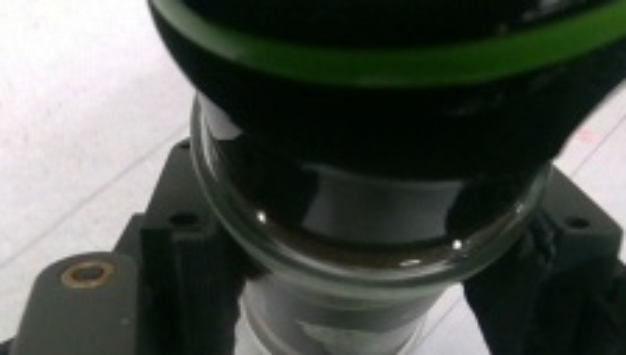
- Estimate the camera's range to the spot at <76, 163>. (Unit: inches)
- ~6.8 inches
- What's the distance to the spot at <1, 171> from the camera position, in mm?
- ~170 millimetres
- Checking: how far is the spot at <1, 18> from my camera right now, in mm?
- ~199 millimetres
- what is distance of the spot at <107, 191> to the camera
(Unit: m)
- ~0.169 metres
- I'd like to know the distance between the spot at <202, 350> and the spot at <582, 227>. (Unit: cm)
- ~5.5 centimetres
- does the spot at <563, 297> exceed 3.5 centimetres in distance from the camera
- yes
